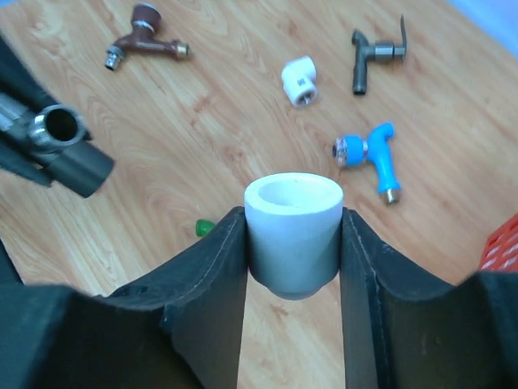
- Sliding the white elbow fitting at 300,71 toward the dark faucet at 380,51? Push it right or left, as the camera sees it?
- Right.
- In a copy of this image mirrored left-to-right, is the white elbow fitting to the left or right of the dark faucet at 380,51?
- Right.
- Suppose the gripper picks items starting from the bottom of the frame and working up. Which of the blue-handled faucet at 355,149 or the white elbow fitting does it pick first?
- The blue-handled faucet.
